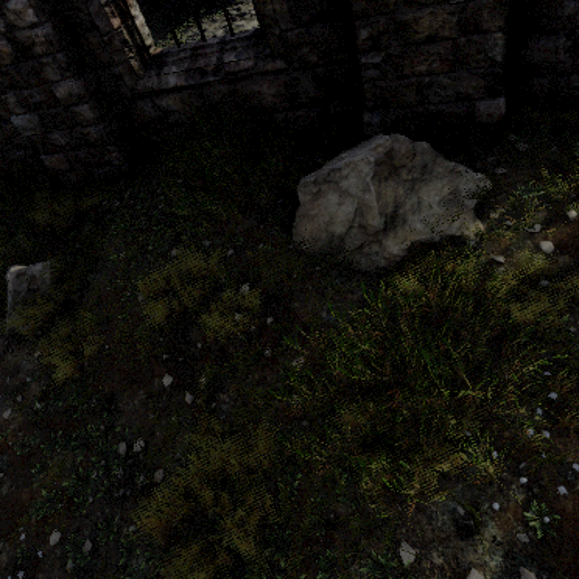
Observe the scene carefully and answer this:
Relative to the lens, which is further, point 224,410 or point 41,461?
point 41,461

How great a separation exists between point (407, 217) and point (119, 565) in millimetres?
3862

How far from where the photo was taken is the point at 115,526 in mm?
4338

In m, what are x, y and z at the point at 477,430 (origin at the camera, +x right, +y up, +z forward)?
(1.13, -0.85, 3.29)

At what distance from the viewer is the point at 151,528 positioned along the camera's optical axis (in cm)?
385

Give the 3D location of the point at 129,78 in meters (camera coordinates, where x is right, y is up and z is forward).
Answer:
(-2.02, 2.66, 5.90)

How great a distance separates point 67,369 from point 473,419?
403 cm

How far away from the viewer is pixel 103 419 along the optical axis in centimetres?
498

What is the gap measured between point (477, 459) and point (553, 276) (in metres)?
1.62

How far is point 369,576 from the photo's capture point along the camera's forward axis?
3.36 meters

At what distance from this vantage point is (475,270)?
441cm

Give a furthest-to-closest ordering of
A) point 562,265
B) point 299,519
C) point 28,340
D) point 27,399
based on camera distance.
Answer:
1. point 28,340
2. point 27,399
3. point 562,265
4. point 299,519

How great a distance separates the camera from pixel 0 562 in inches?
176

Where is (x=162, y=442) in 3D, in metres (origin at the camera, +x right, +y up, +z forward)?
(-1.16, -1.36, 4.49)

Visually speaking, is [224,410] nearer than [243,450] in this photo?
No

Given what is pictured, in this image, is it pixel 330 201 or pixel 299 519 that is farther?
pixel 330 201

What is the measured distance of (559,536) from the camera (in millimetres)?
3206

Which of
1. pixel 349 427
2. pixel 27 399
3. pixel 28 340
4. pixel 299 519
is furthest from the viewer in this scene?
pixel 28 340

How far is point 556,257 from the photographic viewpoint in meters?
4.29

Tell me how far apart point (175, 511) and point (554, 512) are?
8.44 ft

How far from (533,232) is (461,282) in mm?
926

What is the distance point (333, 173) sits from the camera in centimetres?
482

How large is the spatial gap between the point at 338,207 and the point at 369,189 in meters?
0.34
